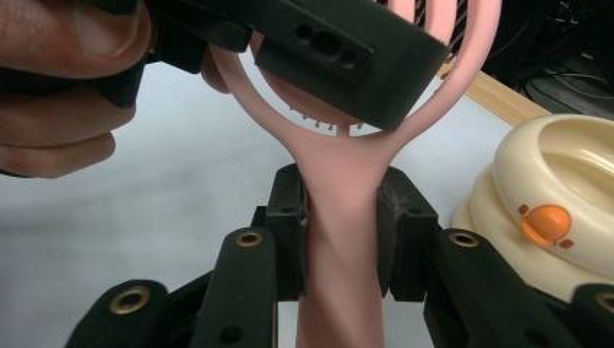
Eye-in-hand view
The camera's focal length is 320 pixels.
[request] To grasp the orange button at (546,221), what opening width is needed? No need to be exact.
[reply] 2 cm
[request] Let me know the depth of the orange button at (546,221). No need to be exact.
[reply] 15 cm
